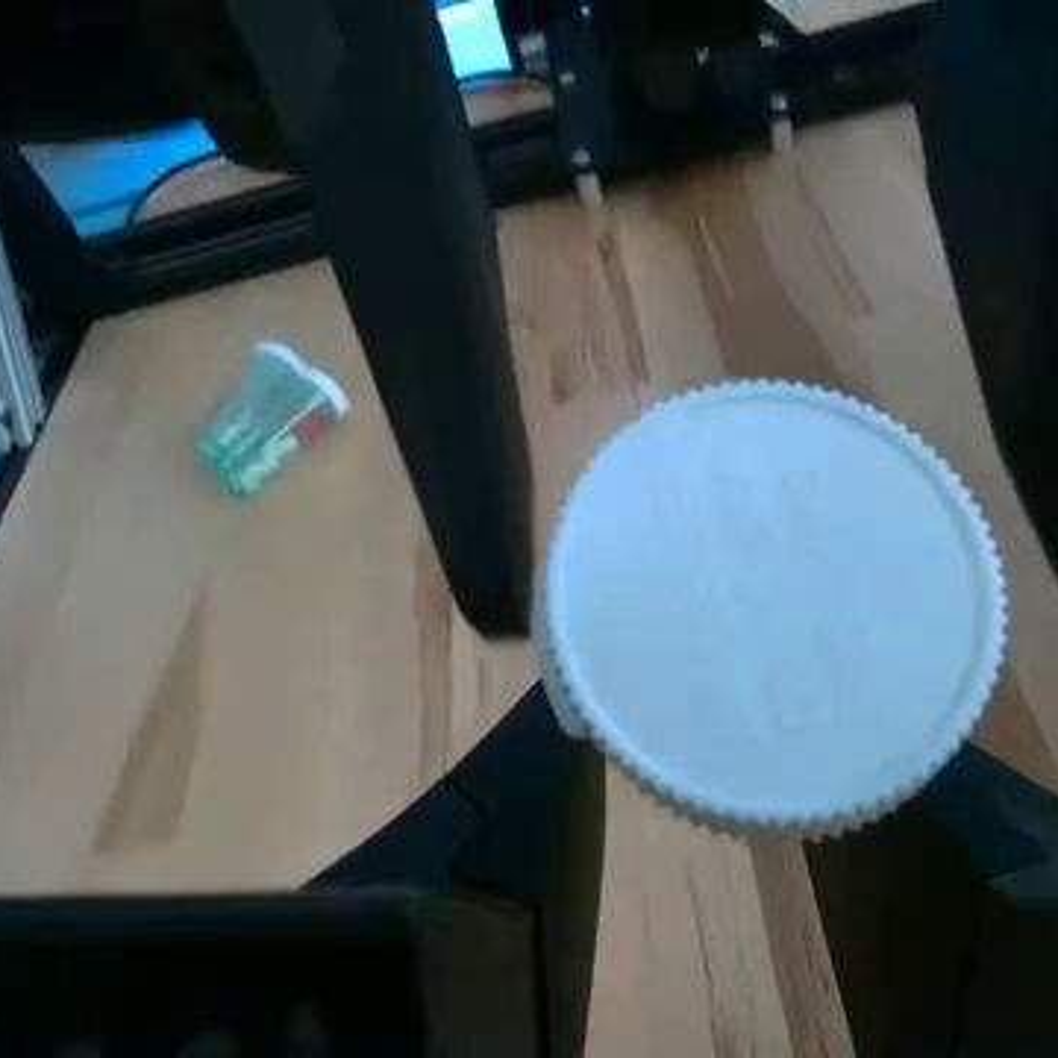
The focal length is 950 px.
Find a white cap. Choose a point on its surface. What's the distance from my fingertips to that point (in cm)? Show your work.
Where the fingertips would meet: pixel (704, 689), depth: about 10.9 cm
White cap: pixel (774, 592), depth: about 6.7 cm
Ahead = object depth - fingertip depth = 6.7 - 10.9 = -4.2 cm
Right of the fingertips: about 0.1 cm
Down from the fingertips: about -1.4 cm
Straight-line distance = sqrt(ahead^2 + right^2 + down^2) = sqrt((-4.2)^2 + 0.1^2 + (-1.4)^2) = 4.4 cm
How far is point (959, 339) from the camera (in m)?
0.381
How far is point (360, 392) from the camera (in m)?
0.449
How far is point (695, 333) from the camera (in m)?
0.423
